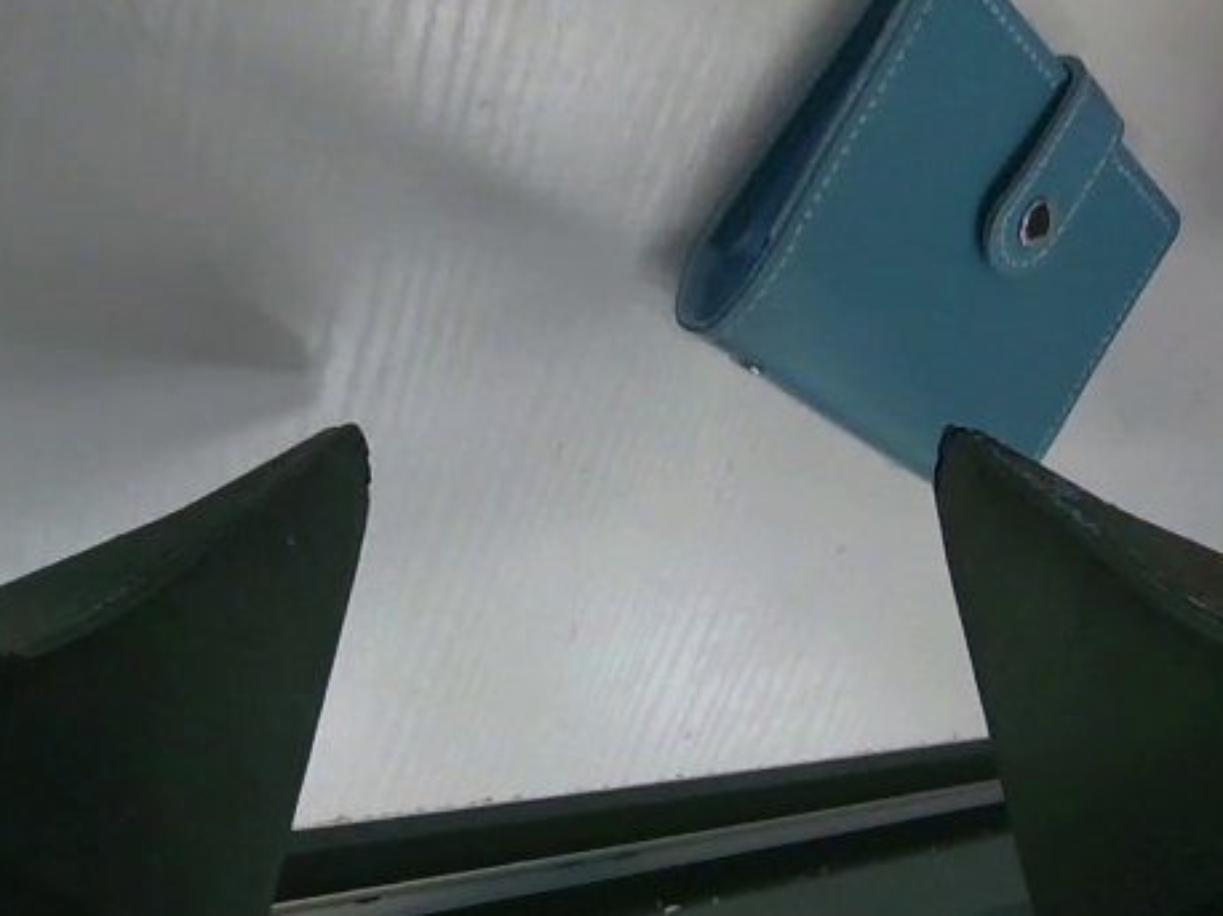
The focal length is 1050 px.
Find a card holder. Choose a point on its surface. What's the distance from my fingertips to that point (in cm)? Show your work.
Where the fingertips would meet: pixel (650, 447), depth ≈ 14.9 cm
Card holder: pixel (941, 241), depth ≈ 18.9 cm
Ahead = object depth − fingertip depth = 18.9 − 14.9 = 4.0 cm
Right of the fingertips ≈ 5.2 cm
Down from the fingertips ≈ -3.2 cm
Distance = √(ahead² + right² + down²) = √(4.0² + 5.2² + (-3.2)²) = 7.3 cm
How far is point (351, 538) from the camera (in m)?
0.14
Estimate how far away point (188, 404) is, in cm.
14.8
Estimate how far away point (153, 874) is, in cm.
8.7
